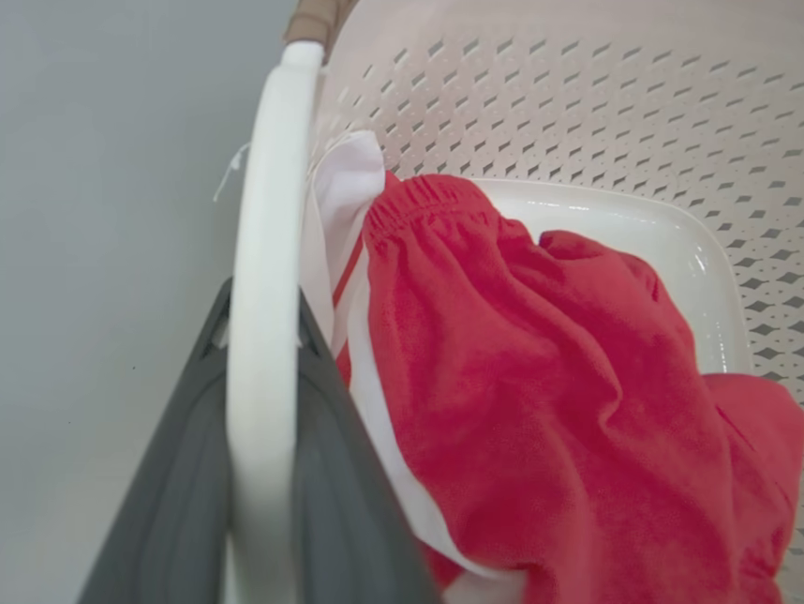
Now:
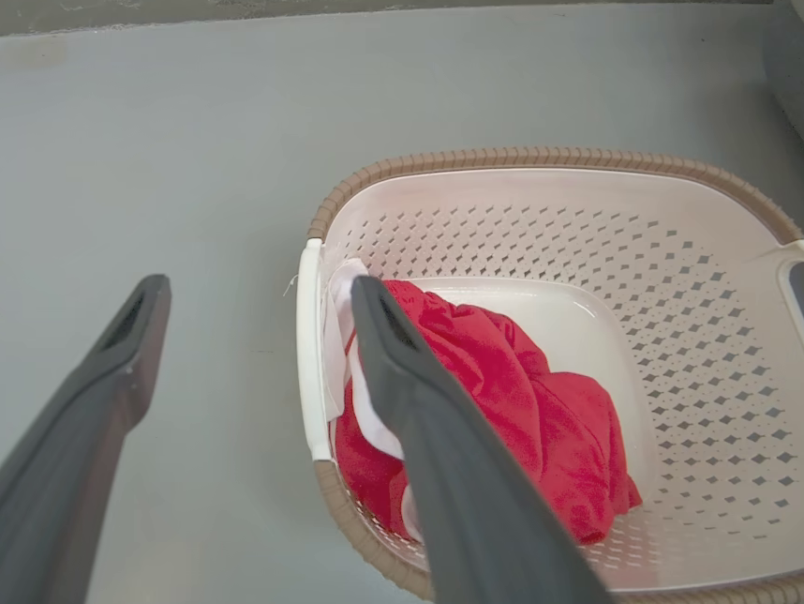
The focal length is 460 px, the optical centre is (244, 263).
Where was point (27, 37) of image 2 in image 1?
out of view
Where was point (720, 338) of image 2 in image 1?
out of view
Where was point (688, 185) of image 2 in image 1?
out of view
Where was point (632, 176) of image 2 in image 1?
out of view
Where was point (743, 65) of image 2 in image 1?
out of view
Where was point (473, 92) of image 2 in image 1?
out of view
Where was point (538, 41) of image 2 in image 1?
out of view
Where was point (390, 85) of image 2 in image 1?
out of view
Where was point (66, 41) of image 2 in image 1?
out of view
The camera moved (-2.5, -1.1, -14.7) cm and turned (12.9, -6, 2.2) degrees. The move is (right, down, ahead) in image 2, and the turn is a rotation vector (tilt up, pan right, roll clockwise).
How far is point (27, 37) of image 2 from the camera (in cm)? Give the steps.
In image 1: out of view, so can't triangulate
Depth by eye ≈ 54.5 cm
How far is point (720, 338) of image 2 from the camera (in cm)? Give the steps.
In image 1: out of view, so can't triangulate
Depth by eye ≈ 26.5 cm
